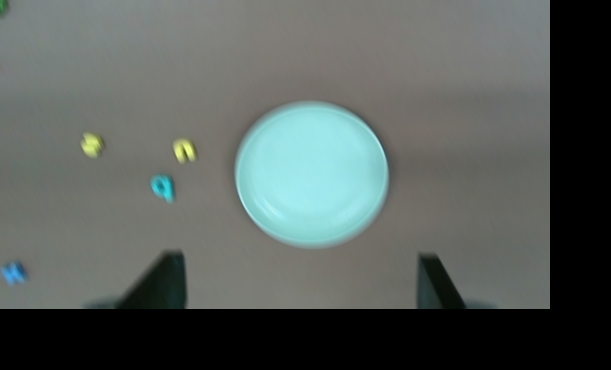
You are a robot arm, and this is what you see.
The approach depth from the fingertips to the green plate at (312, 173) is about thirty-eight centimetres.
